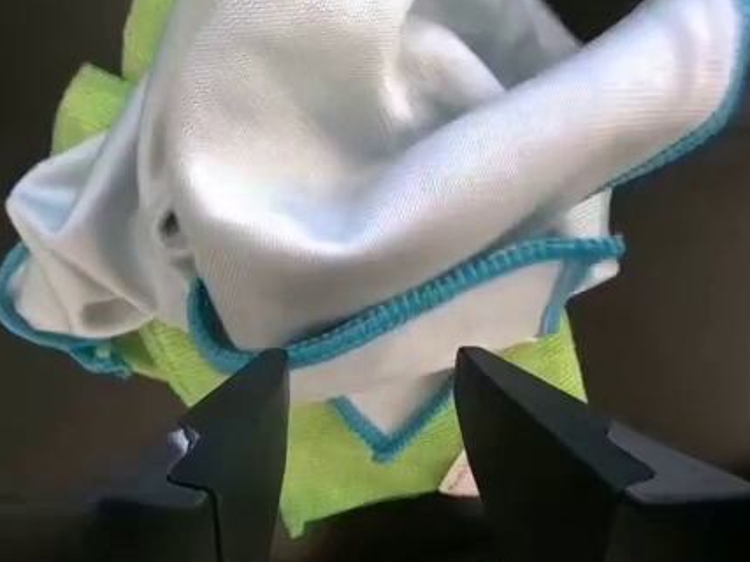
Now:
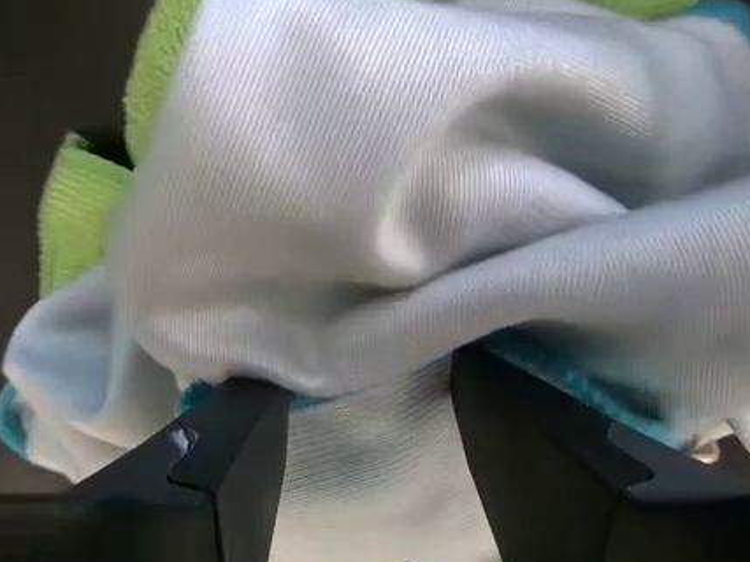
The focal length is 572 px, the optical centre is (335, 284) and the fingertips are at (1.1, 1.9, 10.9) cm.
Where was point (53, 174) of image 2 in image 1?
[72, 86]
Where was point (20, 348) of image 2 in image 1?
[19, 192]
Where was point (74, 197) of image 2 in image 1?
[79, 104]
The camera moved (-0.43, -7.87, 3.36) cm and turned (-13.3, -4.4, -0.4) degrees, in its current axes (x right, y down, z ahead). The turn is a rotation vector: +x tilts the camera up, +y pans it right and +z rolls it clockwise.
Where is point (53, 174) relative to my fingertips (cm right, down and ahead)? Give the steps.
In image 1: (72, 86)
Lens distortion: small
Without the rotation = (72, 86) rotated by (13.3, 4.4, 0.4) degrees = (99, -71)
Shift in y = -71 − 174 = -245 px
Pixels from centre = -71 − 284 = -355 px
Depth = (focal length × move down − pixels from centre × move ahead) / shift = (572 × (-7.87) − (-355) × 3.36) / (-245) = (-4501.64 − (-1192.8)) / (-245) = -3308.84 / (-245) = 13.5 cm
Right of the camera = (x − centre x) × depth / focal length = (53 − 335) × 13.5 / 572 = -6.7 cm
Down from the camera = (y − centre y) × depth / focal length = (174 − 284) × 13.5 / 572 = -2.6 cm
Offset = (right, down, depth) − fingertips = (-6.7, -2.6, 13.5) − (1.1, 1.9, 10.9) = (-7.8, -4.5, 2.6) cm
If I closed now, would that point be between the fingertips? no
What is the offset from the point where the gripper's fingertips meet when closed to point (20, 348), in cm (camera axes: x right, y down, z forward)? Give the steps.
In image 1: (19, 192)
Lens distortion: small
Without the rotation = (19, 192) rotated by (13.3, 4.4, 0.4) degrees = (57, 52)
Shift in y = 52 − 348 = -296 px
Pixels from centre = 52 − 284 = -232 px
Depth = (focal length × move down − pixels from centre × move ahead) / shift = (572 × (-7.87) − (-232) × 3.36) / (-296) = (-4501.64 − (-779.52)) / (-296) = -3722.12 / (-296) = 12.6 cm
Right of the camera = (x − centre x) × depth / focal length = (20 − 335) × 12.6 / 572 = -6.9 cm
Down from the camera = (y − centre y) × depth / focal length = (348 − 284) × 12.6 / 572 = 1.4 cm
Offset = (right, down, depth) − fingertips = (-6.9, 1.4, 12.6) − (1.1, 1.9, 10.9) = (-8.0, -0.5, 1.7) cm
If I closed now, would that point be between the fingertips? no
